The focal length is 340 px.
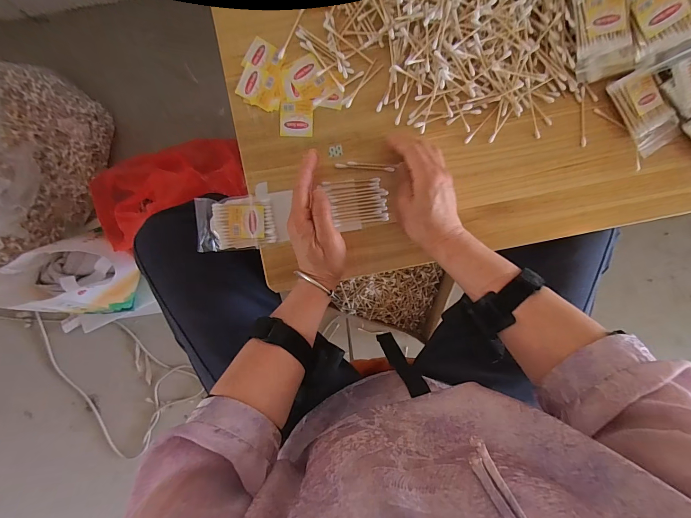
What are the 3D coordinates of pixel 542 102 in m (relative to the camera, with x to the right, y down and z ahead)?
(0.242, -0.192, 0.421)

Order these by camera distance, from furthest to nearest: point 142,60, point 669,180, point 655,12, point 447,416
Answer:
point 142,60
point 669,180
point 655,12
point 447,416

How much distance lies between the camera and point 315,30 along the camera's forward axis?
1.339ft

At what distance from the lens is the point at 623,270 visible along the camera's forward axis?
0.94 m

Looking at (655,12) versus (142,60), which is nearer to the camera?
(655,12)

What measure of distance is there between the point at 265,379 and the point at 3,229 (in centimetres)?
64.9

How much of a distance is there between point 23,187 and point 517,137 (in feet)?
2.89

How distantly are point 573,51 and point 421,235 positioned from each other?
0.29 meters

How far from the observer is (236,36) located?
41.3cm

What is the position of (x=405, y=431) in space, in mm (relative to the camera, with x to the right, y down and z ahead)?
(46, 133, 264)

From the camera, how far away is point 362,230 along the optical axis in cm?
43.4

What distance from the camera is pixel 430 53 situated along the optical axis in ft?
1.31

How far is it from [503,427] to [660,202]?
0.39 metres

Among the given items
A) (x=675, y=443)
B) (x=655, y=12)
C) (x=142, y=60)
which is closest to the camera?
(x=675, y=443)

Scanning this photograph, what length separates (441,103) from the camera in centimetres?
41.8

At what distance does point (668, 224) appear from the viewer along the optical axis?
3.056 feet

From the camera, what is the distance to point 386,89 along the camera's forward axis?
416 millimetres

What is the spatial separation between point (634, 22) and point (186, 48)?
907 mm

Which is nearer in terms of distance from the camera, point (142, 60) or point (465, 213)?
point (465, 213)

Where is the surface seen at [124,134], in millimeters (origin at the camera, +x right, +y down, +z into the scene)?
(-587, -331, 912)

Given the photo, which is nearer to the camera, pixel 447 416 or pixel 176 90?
pixel 447 416

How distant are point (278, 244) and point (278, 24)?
263mm

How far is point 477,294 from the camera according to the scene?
340 mm
